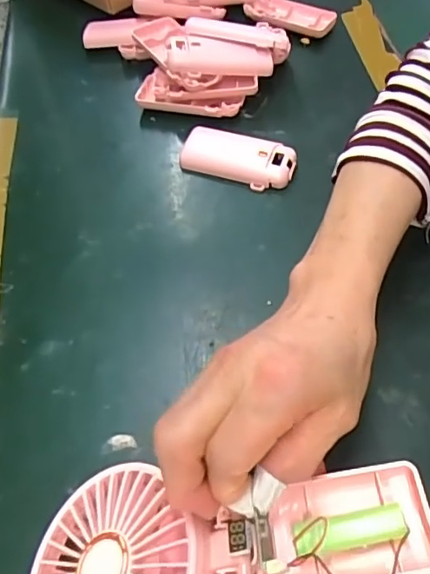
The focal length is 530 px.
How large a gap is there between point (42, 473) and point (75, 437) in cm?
2.5

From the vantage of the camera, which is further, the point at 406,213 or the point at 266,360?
the point at 406,213

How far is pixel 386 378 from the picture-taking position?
34.1 cm

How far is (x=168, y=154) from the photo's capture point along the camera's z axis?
0.451m

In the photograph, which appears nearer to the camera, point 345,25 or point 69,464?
point 69,464

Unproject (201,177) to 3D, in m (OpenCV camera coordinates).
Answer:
(-0.011, -0.093, 0.443)

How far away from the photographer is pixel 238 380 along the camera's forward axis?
231mm

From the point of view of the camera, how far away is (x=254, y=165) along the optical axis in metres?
0.421

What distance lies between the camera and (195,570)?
0.241 meters

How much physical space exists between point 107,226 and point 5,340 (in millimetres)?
107

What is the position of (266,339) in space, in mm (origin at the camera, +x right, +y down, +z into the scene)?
(23, 22, 240)

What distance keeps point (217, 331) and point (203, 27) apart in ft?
0.898

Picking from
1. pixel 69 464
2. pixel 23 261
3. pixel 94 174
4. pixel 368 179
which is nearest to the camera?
pixel 368 179

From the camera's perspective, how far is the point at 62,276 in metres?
0.395

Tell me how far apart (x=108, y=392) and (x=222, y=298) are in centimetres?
9.6

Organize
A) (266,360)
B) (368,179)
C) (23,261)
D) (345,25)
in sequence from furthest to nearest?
(345,25), (23,261), (368,179), (266,360)

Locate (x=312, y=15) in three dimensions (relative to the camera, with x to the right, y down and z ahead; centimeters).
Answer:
(10.4, -29.1, 53.2)

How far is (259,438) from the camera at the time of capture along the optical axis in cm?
22.9

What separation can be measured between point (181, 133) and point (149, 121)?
0.033 meters

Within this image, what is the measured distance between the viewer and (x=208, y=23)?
17.82 inches

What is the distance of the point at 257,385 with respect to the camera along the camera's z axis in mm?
227

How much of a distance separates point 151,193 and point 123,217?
0.032m

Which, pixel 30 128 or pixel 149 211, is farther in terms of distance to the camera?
pixel 30 128
